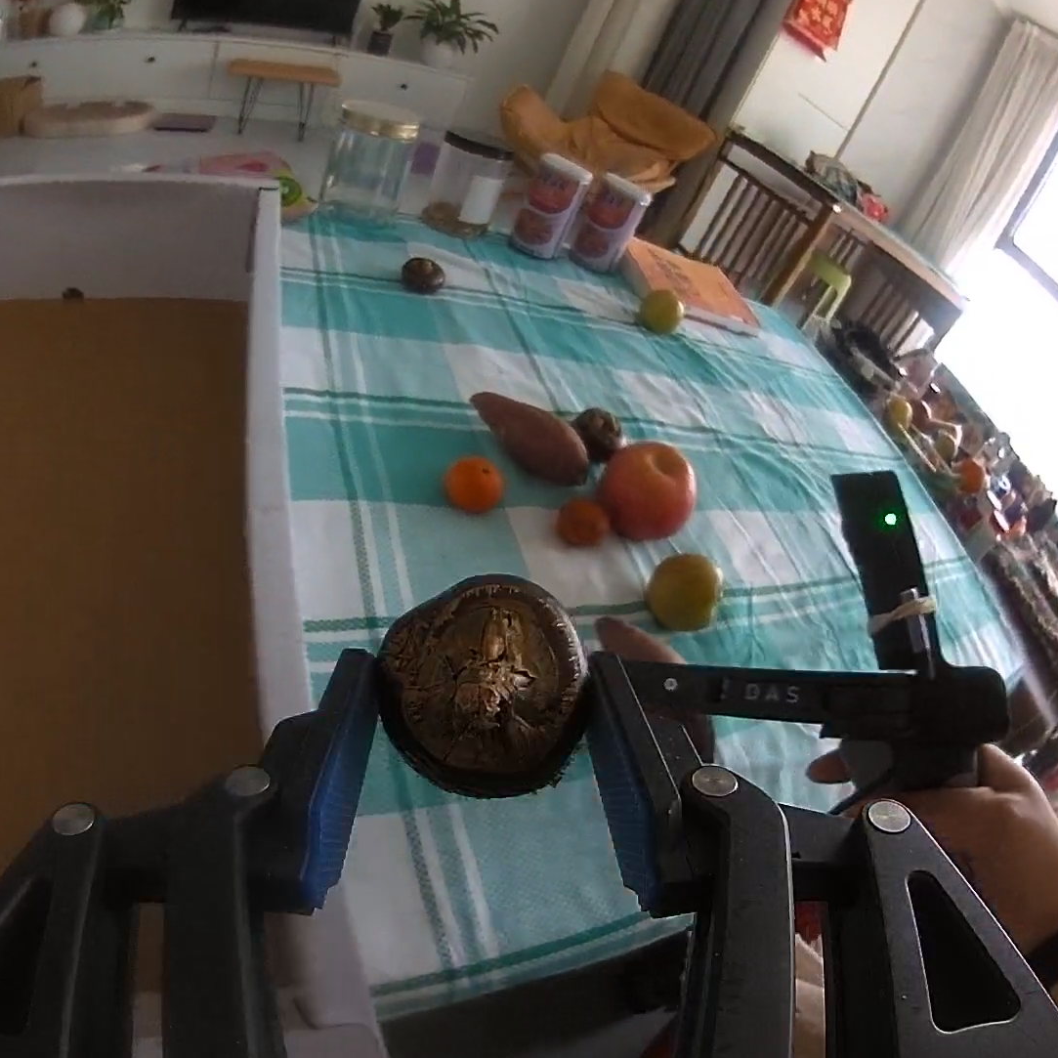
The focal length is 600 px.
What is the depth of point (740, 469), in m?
0.515
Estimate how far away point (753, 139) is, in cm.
192.6
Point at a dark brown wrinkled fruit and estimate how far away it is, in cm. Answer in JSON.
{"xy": [484, 696], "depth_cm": 9.9}
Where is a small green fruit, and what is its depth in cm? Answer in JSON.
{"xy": [661, 312], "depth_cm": 62.1}
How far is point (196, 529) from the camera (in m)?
0.289
